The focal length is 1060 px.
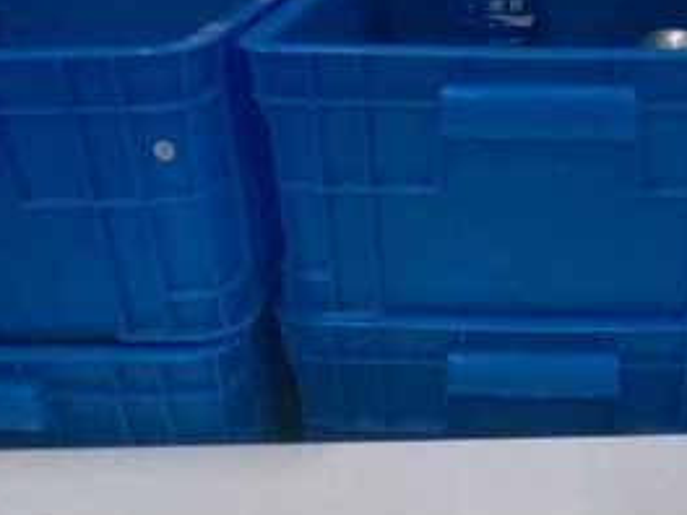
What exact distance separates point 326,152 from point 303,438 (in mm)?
216

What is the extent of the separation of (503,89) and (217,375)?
0.734 feet

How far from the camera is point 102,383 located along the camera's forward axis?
2.047 feet

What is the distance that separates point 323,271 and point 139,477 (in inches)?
6.07

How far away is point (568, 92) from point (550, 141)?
3.3 centimetres

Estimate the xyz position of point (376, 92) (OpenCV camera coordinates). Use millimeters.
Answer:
(19, -86, 581)

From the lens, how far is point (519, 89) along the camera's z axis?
556 millimetres

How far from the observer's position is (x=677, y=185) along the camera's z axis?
1.877 ft

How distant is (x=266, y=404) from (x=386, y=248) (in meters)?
0.128

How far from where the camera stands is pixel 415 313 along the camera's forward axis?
2.075 feet

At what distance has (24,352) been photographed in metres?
0.630

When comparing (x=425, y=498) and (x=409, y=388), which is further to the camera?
(x=409, y=388)

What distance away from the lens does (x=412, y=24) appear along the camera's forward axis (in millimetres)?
966

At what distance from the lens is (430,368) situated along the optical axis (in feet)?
2.100

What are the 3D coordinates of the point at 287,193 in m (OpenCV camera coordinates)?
(-0.029, -0.034, 0.618)

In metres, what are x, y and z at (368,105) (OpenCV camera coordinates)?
(0.015, -0.080, 0.585)

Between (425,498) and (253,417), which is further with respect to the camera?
(253,417)

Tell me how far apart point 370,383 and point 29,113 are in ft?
0.773

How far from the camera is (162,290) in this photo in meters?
0.600

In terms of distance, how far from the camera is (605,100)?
1.786 feet
